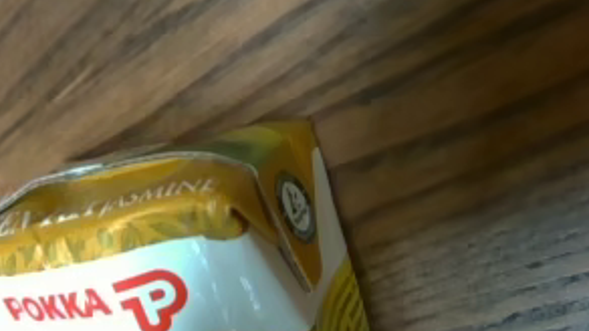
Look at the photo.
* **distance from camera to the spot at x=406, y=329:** 0.117 meters
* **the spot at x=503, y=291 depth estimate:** 0.108 meters
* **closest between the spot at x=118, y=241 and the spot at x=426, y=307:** the spot at x=118, y=241
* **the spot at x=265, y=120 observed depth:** 0.113 meters
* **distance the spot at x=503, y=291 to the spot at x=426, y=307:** 0.013 meters
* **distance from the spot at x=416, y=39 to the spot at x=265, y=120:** 0.028 meters
